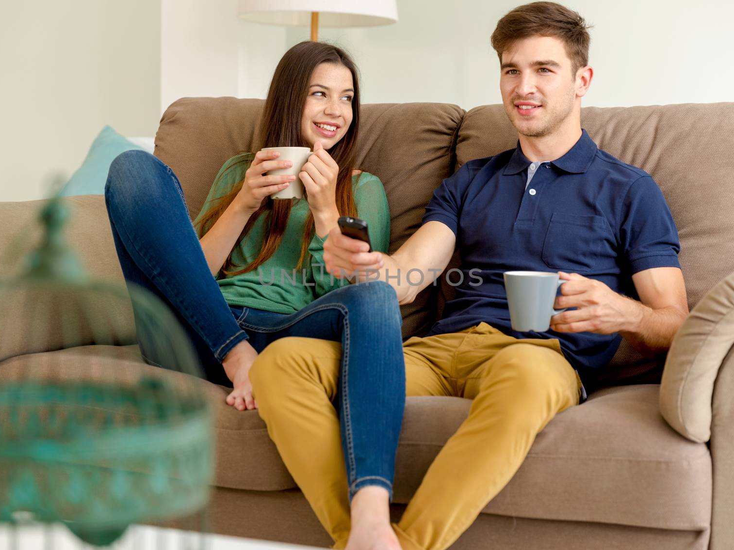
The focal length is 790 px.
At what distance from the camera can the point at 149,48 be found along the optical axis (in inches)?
141

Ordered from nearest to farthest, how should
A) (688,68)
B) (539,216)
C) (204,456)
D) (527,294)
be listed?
(204,456)
(527,294)
(539,216)
(688,68)

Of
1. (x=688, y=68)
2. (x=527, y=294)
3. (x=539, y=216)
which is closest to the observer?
(x=527, y=294)

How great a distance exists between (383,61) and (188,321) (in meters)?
2.07

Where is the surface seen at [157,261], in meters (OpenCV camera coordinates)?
(-0.39, -0.03, 1.46)

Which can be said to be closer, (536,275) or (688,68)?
(536,275)

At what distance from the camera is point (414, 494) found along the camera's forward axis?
1307 mm

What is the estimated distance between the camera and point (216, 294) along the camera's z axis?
4.78 feet

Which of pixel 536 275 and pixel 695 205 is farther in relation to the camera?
pixel 695 205

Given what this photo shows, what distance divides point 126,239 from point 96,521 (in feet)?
3.35

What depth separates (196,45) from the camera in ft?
10.0

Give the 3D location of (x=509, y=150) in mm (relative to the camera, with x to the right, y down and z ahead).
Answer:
(331, -289, 1819)

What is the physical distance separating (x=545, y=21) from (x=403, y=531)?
3.64 ft

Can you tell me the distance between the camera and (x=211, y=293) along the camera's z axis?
145cm

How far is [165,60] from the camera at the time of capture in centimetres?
307

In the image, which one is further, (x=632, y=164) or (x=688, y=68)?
(x=688, y=68)

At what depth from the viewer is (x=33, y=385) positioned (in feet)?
2.54

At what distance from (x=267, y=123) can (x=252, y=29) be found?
142cm

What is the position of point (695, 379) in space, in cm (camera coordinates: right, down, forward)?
(51, 16, 121)

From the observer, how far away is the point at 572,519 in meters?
1.25

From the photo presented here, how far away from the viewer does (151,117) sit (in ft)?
12.0

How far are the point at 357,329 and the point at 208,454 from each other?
724 mm

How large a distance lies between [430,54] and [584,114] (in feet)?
4.66
